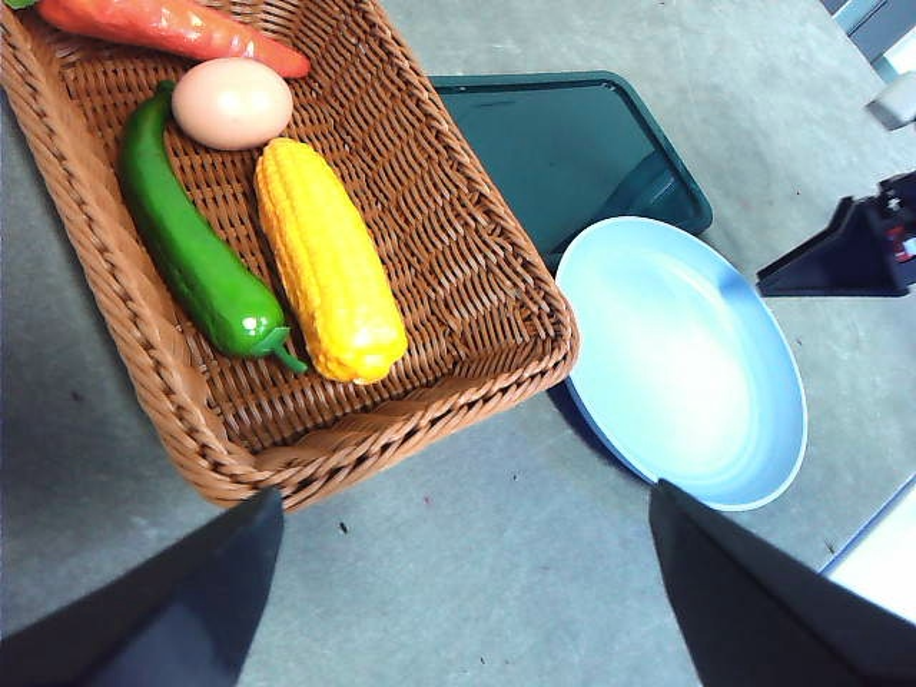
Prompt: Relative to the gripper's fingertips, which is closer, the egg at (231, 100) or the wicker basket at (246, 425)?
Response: wicker basket

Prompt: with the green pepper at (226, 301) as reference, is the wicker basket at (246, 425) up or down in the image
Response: down

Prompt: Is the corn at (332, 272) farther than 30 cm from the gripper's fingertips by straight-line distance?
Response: Nope

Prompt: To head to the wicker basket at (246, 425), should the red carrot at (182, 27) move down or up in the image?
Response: down

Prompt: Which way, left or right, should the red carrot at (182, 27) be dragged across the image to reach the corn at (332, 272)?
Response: right

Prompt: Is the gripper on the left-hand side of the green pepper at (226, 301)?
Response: Nope

